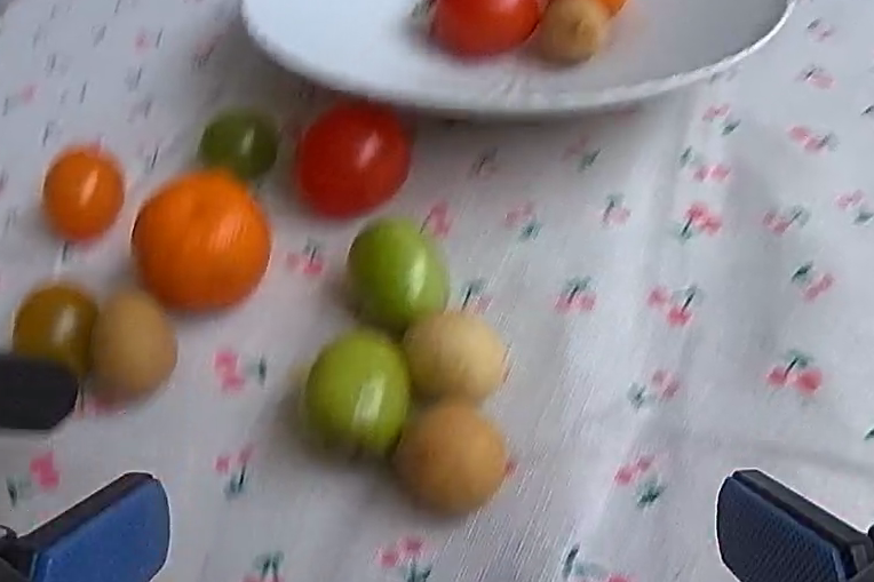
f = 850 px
Would the red tomato located at (x=357, y=146) have to move leftward in the image to sit directly above or below the small round brown fruit located at (x=573, y=29)?
no
Measured horizontally, which is nearer the left border of the photo: the red tomato located at (x=357, y=146) or the small round brown fruit located at (x=573, y=29)?
the red tomato
To get the small round tan-yellow fruit located at (x=452, y=456) sharp after focusing on the small round brown fruit located at (x=573, y=29), would the focus have to move closer in?
yes
Which direction should the small round brown fruit located at (x=573, y=29) be pushed, toward the camera or away from the camera, so it ends up the same distance from the lens as the small round tan-yellow fruit located at (x=452, y=456)?
toward the camera
If this photo were flipped upside down, would the small round tan-yellow fruit located at (x=452, y=456) appear below the small round brown fruit located at (x=573, y=29)?
no
